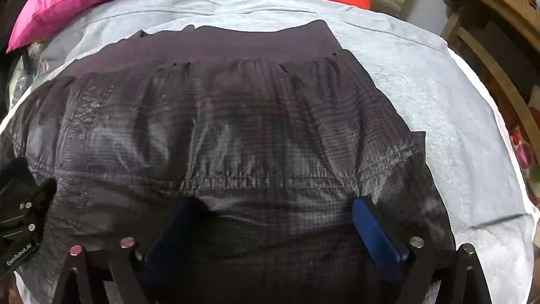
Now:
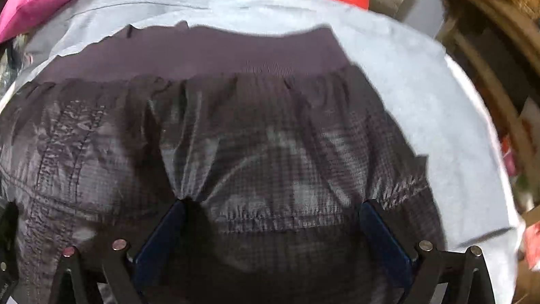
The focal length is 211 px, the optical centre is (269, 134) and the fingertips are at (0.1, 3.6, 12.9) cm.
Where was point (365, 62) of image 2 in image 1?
[362, 53]
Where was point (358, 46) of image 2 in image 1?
[355, 39]
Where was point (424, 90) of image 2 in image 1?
[424, 77]
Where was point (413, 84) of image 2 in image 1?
[413, 72]
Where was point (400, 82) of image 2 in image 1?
[399, 69]
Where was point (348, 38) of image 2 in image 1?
[346, 33]
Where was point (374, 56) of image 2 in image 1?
[372, 47]
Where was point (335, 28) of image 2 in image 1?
[331, 23]
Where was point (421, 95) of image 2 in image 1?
[421, 81]
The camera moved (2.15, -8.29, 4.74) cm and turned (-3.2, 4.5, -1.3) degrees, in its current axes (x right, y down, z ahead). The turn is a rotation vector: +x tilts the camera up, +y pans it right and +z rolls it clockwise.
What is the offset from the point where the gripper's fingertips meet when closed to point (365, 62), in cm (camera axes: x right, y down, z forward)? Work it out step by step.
In image 1: (362, 53)
Lens distortion: too large to triangulate
Depth: about 24.2 cm
Right of the camera: about 12.4 cm
Down from the camera: about -9.4 cm
Offset = (right, down, depth) - fingertips = (12.4, -9.4, 24.2) - (0.1, 3.6, 12.9) = (12.3, -13.0, 11.3) cm
Between the fingers? no
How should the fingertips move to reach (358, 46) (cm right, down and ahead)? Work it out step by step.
In image 1: (355, 39)
Lens distortion: too large to triangulate
Depth: about 26.0 cm
Right of the camera: about 12.5 cm
Down from the camera: about -12.4 cm
Offset = (right, down, depth) - fingertips = (12.5, -12.4, 26.0) - (0.1, 3.6, 12.9) = (12.4, -16.0, 13.1) cm
Between the fingers? no
